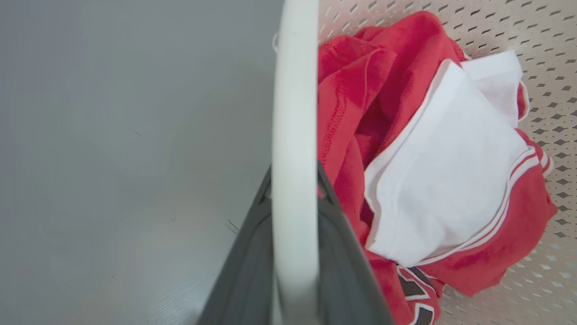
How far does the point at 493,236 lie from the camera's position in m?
0.161

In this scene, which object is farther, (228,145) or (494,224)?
(228,145)

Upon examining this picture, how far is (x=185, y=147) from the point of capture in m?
0.199

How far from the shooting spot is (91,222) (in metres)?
0.188

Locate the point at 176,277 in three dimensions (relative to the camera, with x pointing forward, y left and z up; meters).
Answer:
(0.199, 0.086, -0.089)

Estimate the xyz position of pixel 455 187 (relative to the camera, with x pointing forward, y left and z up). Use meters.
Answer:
(0.141, -0.091, -0.014)

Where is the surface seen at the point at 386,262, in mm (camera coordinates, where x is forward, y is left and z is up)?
(132, -50, -50)

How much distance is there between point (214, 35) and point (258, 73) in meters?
0.046

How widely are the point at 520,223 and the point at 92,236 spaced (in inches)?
11.88

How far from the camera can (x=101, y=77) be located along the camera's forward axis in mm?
187

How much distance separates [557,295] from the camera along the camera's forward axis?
0.176m

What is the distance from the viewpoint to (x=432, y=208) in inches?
5.41

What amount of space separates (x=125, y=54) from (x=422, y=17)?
20.4 centimetres

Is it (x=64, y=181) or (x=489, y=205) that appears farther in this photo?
(x=64, y=181)

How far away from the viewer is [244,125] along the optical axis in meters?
0.207

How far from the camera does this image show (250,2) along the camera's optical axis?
207 millimetres

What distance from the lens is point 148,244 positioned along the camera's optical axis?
195 millimetres

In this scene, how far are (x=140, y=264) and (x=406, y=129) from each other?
0.674 ft

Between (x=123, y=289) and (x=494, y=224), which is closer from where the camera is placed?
(x=494, y=224)

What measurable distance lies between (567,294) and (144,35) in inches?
14.30

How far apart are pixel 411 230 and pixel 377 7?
12.3 cm
